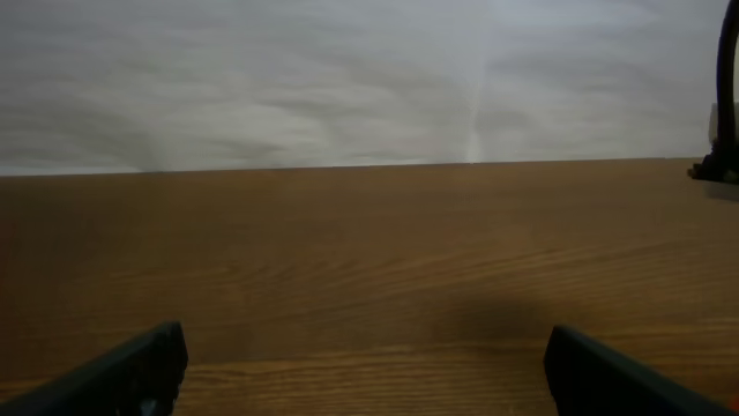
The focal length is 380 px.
Q: Tell me the distance from the viewpoint to pixel (504, 222). In millimetres, please. Answer in JSON.
A: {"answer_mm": 488}
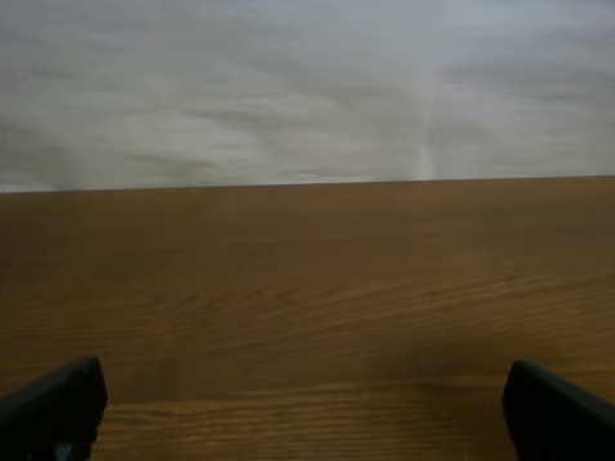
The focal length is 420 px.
Q: Tell me the distance from the viewpoint to pixel (493, 206). In millimetres, please. Answer in JSON.
A: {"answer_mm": 590}
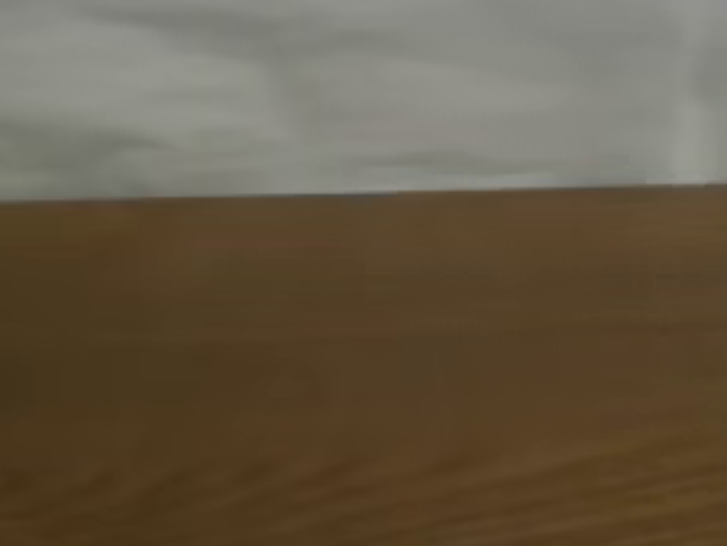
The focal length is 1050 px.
Q: Tell me the distance from the viewpoint to pixel (479, 282). In millimetres, please. Answer in JSON.
A: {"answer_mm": 542}
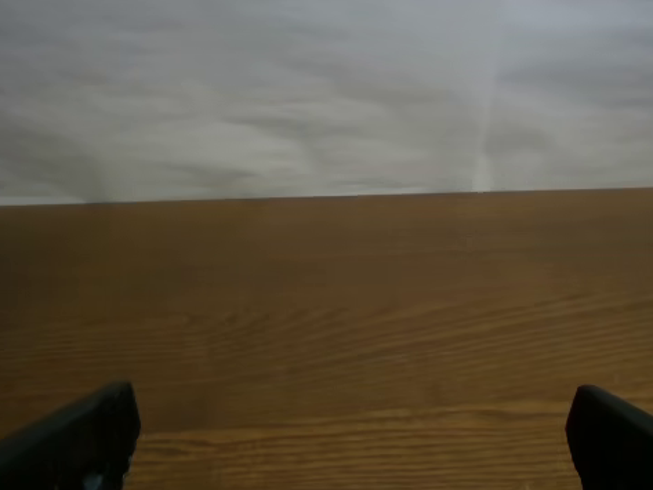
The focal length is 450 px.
Q: Tell me the distance from the viewpoint to pixel (359, 87). In millimetres, please. Answer in JSON.
A: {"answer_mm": 574}
